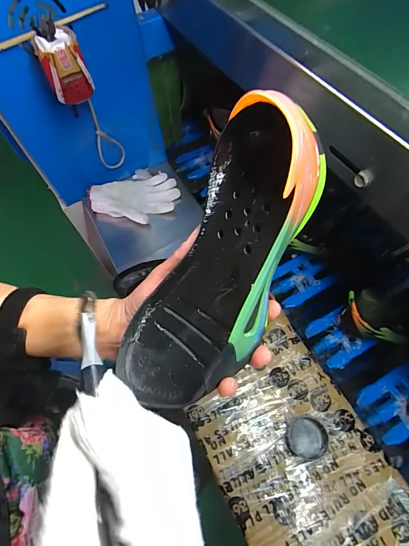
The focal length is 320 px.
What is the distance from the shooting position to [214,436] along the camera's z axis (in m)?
0.509

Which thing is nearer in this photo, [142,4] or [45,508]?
[45,508]

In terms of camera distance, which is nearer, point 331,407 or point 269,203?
point 269,203

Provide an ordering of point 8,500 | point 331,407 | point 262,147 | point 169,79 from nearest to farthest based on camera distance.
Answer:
point 262,147, point 8,500, point 331,407, point 169,79

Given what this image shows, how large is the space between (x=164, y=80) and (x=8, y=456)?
696 millimetres

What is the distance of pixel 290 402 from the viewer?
527 millimetres

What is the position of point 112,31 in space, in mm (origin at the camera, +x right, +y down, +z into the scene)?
(-165, -434, 569)

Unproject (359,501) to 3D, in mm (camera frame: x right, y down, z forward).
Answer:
(227, 334, 465)

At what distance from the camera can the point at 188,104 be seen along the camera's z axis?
81.9 centimetres

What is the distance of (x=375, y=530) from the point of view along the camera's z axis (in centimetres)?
44.8

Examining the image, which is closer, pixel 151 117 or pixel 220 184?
pixel 220 184

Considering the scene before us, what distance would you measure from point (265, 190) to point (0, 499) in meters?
0.329

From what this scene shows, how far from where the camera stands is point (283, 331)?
0.585 m

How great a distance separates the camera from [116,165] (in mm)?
750

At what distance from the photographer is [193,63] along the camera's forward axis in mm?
720

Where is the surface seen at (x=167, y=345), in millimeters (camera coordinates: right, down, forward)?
(-31, 61, 266)

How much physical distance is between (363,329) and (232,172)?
0.447 meters

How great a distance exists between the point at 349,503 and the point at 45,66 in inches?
31.39

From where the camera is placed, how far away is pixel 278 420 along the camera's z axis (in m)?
0.516

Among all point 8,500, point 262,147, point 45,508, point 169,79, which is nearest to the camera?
point 45,508

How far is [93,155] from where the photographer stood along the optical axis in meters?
0.708

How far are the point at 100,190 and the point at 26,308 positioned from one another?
484 millimetres

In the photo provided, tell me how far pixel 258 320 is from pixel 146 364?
0.343 feet
